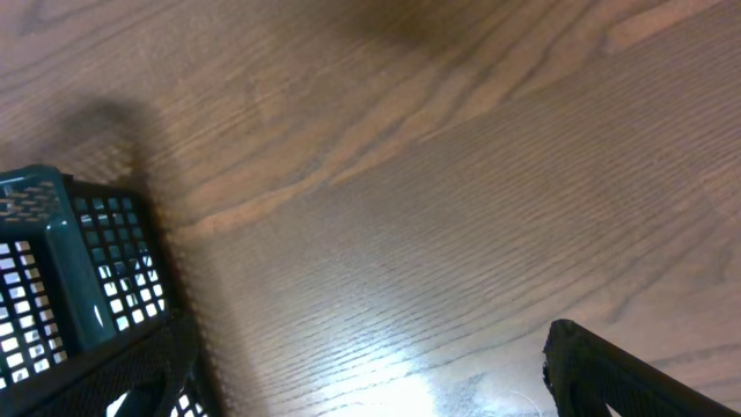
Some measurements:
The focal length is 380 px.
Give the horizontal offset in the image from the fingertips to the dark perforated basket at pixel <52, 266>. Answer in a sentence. It comes to 10.7 in to the left.
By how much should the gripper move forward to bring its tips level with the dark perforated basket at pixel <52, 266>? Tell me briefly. Something like 7.7 in.
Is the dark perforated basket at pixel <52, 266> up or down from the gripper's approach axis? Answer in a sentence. You'd move down.
